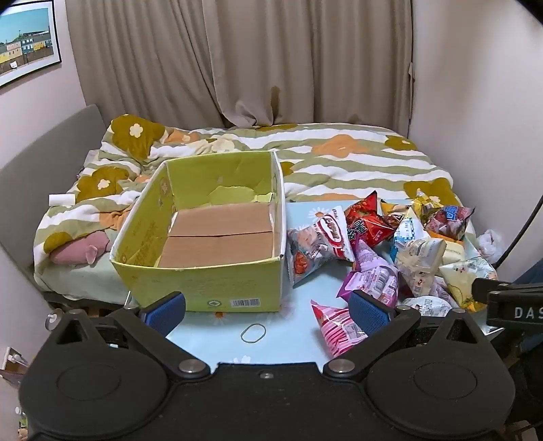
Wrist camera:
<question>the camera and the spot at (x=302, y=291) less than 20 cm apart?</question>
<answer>no</answer>
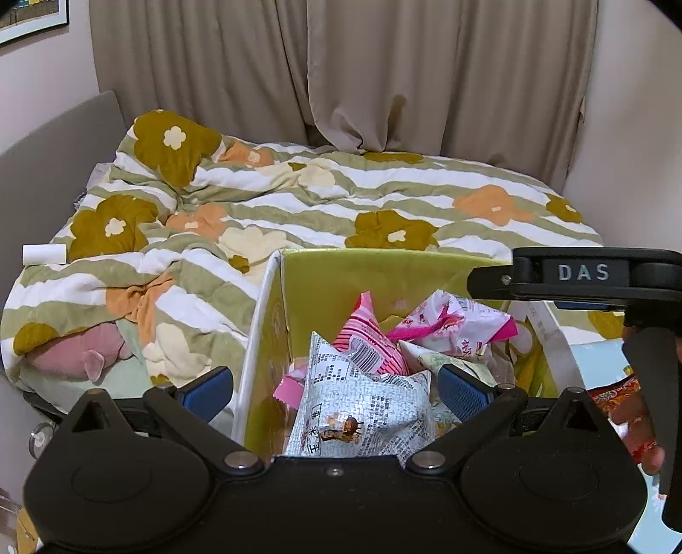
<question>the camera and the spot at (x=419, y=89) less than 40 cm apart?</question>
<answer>no</answer>
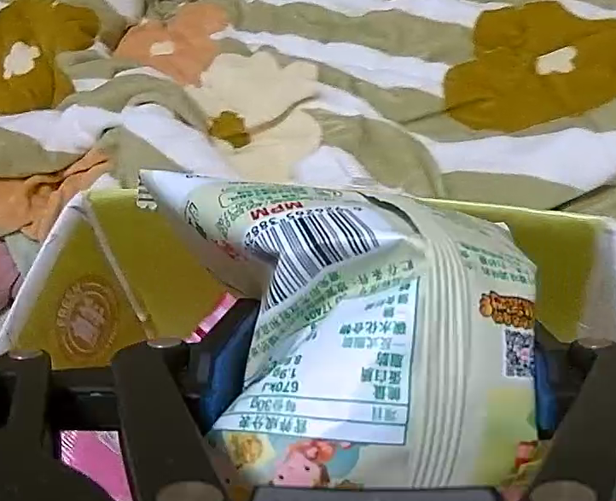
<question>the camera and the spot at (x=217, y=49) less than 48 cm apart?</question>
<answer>no</answer>
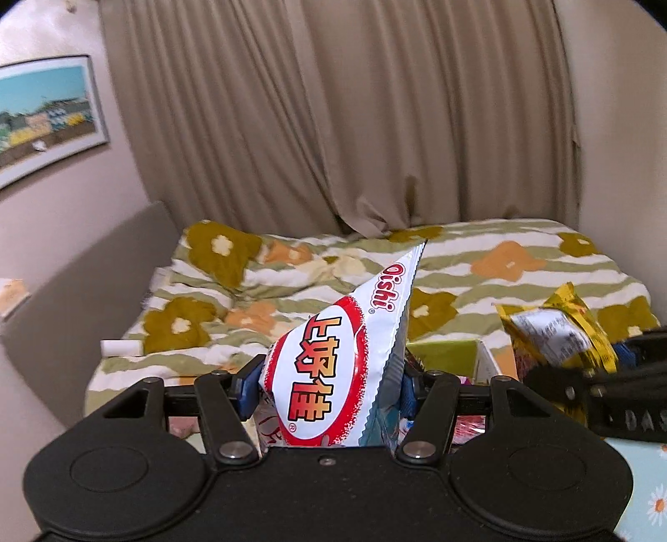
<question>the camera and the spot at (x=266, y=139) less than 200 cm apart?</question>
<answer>yes</answer>
